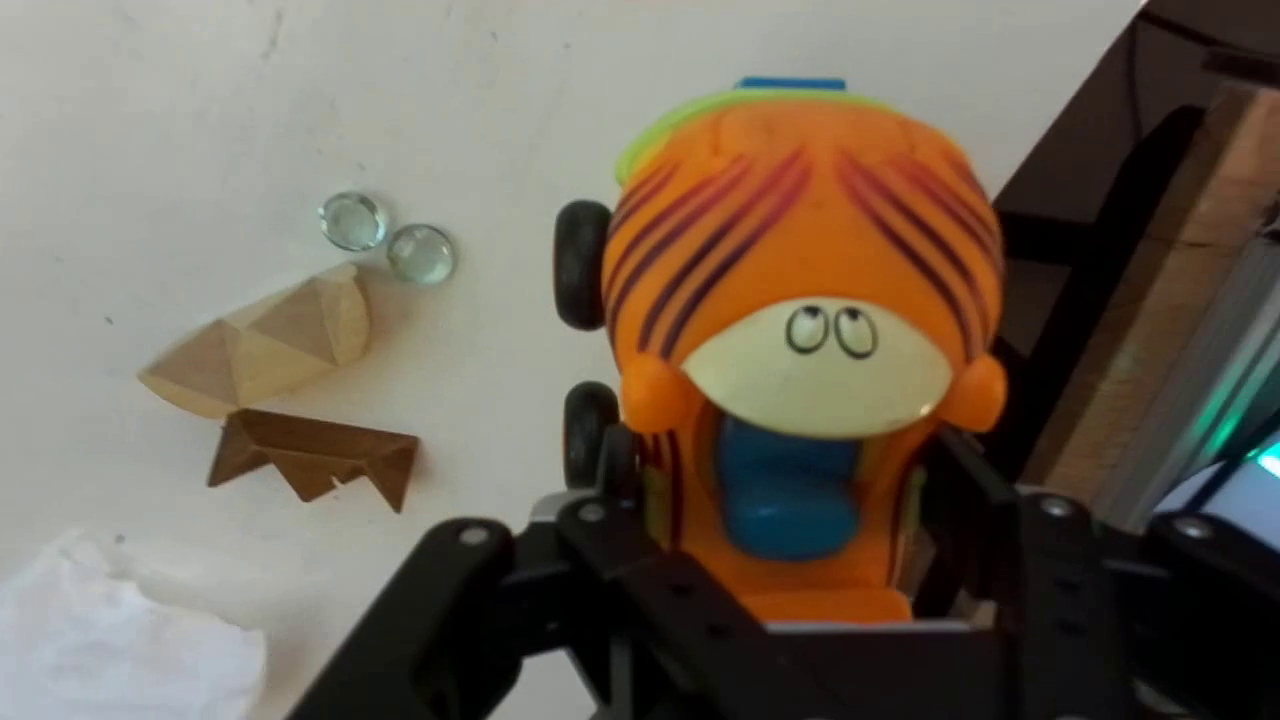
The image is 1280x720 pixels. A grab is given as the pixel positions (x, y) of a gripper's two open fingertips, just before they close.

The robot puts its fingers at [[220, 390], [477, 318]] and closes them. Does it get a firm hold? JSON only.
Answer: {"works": false, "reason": "finger_hits_object"}

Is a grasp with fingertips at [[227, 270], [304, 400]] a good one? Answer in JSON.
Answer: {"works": true}

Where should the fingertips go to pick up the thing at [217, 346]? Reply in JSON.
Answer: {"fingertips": [[233, 274], [319, 391]]}

